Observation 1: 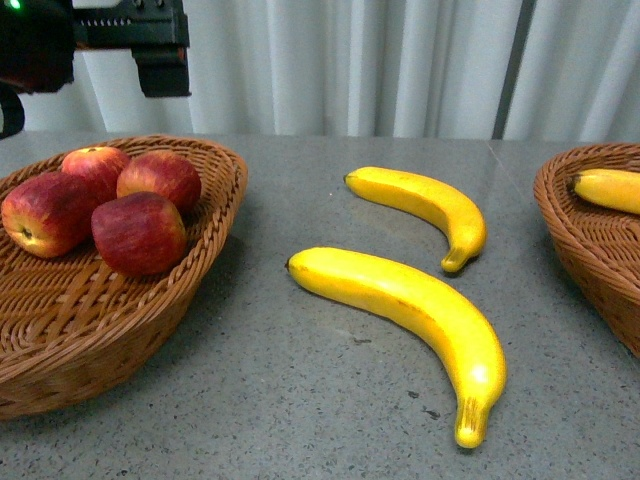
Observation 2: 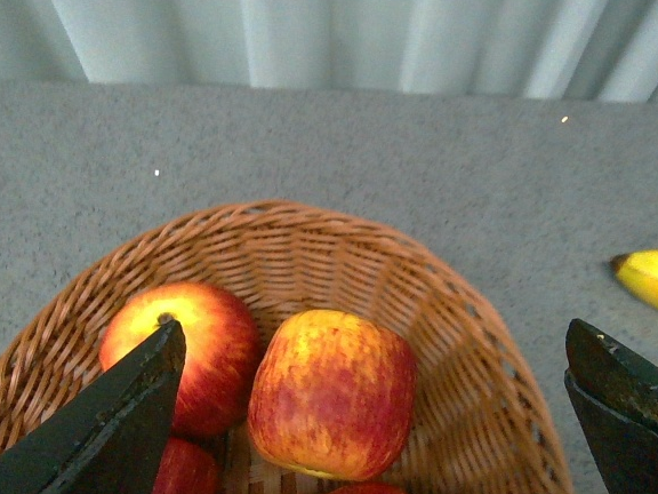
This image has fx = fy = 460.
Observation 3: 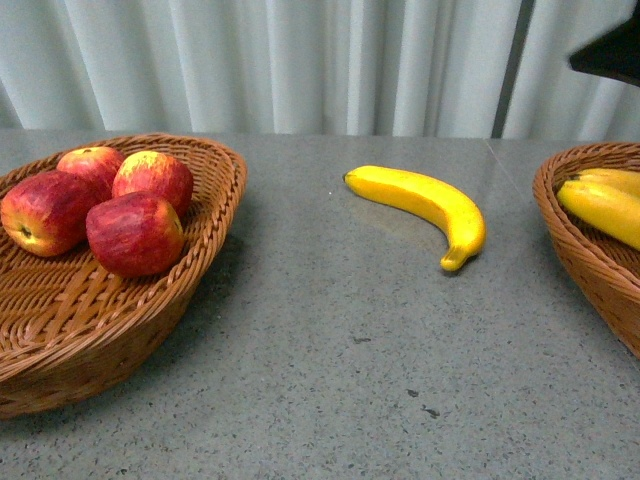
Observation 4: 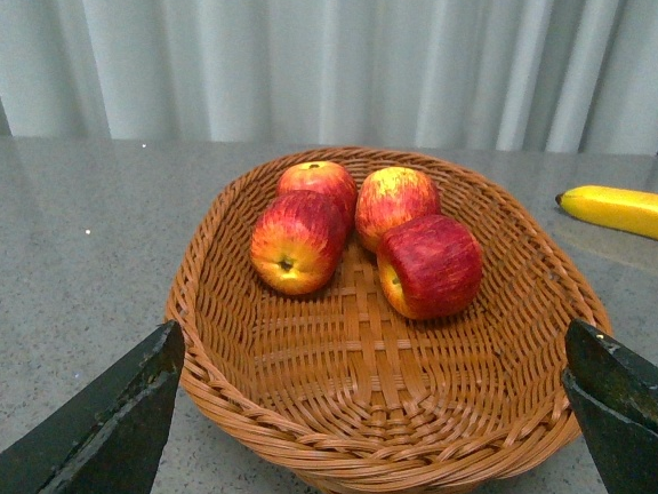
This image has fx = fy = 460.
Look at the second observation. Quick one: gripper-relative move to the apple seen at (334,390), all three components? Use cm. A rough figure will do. Left 1 cm; down 7 cm; forward 4 cm
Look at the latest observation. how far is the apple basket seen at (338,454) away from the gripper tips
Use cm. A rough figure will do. 9 cm
